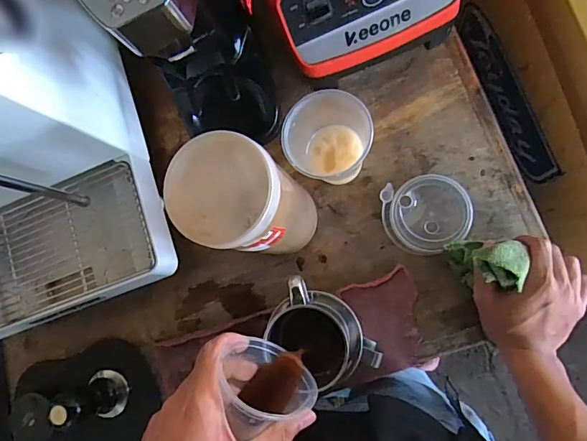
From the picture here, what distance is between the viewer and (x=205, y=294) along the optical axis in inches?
21.79

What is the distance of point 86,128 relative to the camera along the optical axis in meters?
0.446

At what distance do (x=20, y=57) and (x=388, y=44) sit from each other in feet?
1.143

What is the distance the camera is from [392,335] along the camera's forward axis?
0.491 m

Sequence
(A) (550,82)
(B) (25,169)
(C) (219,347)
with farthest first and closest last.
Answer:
(A) (550,82) > (B) (25,169) > (C) (219,347)

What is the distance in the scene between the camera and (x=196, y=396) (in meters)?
0.279

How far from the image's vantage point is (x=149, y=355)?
55.6 cm

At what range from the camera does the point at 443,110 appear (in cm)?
51.7

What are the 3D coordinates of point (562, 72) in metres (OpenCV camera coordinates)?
(0.313, -0.171, 0.514)

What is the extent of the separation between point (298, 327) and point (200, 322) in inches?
6.57

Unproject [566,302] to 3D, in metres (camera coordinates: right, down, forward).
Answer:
(0.261, 0.078, 0.423)

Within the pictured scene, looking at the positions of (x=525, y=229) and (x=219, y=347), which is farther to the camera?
(x=525, y=229)

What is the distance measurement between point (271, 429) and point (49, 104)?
1.107 feet

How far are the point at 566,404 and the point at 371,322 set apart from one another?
0.640 feet

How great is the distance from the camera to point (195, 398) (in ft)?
0.912

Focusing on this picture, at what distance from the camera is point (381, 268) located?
51.1cm

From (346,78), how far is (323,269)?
0.767ft

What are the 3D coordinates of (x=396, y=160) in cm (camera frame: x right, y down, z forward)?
(12.2, -7.1, 52.3)

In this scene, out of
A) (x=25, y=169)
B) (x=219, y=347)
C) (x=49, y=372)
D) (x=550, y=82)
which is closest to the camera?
(x=219, y=347)

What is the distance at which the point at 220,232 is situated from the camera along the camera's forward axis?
401mm

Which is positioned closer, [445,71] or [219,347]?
[219,347]

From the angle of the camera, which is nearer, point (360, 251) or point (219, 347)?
point (219, 347)

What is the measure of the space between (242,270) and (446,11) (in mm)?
365
